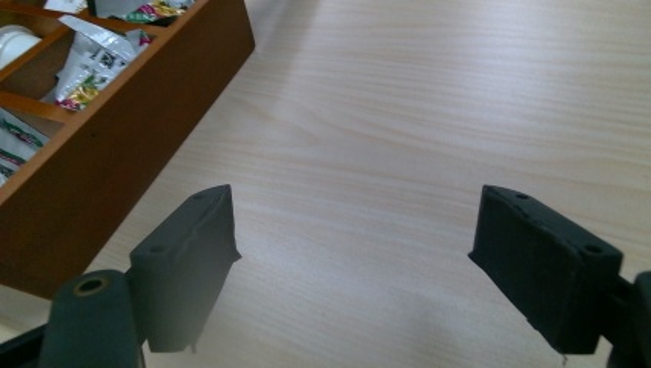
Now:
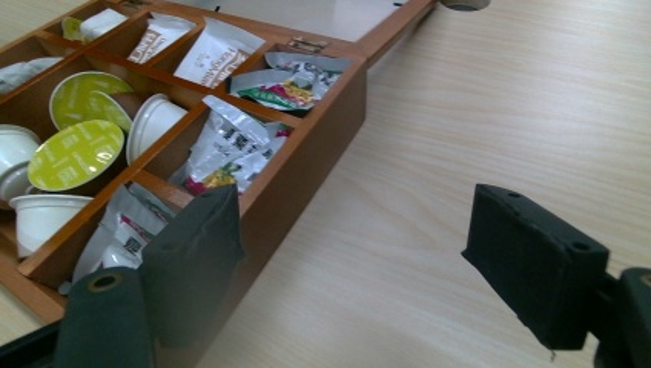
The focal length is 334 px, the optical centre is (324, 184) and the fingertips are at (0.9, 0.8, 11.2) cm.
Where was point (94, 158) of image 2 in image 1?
out of view
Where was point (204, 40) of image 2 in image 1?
out of view
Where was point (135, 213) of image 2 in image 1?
out of view
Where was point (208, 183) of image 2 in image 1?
[70, 97]
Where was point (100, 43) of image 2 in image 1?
out of view
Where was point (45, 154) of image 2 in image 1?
out of view
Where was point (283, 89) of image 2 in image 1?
[152, 9]
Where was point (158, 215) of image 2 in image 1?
[21, 137]
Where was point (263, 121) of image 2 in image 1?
[125, 35]
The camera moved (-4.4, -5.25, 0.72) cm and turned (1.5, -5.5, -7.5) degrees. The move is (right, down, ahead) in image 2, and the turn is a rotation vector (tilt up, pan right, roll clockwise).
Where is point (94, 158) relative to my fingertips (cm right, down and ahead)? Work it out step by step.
Same point in image 1: out of view, so can't triangulate
Depth: about 18.9 cm
Right of the camera = (x - centre x) * depth / focal length = (94 - 324) * 18.9 / 334 = -13.0 cm
Down from the camera = (y - centre y) * depth / focal length = (158 - 184) * 18.9 / 334 = -1.5 cm
From the fingertips = (right, down, depth) - fingertips = (-13.0, -1.5, 18.9) - (0.9, 0.8, 11.2) = (-13.9, -2.3, 7.7) cm
Between the fingers? no
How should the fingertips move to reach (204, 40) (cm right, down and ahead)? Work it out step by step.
Same point in image 1: out of view, so can't triangulate
Depth: about 23.7 cm
Right of the camera = (x - centre x) * depth / focal length = (204 - 324) * 23.7 / 334 = -8.5 cm
Down from the camera = (y - centre y) * depth / focal length = (40 - 184) * 23.7 / 334 = -10.2 cm
From the fingertips = (right, down, depth) - fingertips = (-8.5, -10.2, 23.7) - (0.9, 0.8, 11.2) = (-9.4, -11.0, 12.5) cm
Between the fingers? no
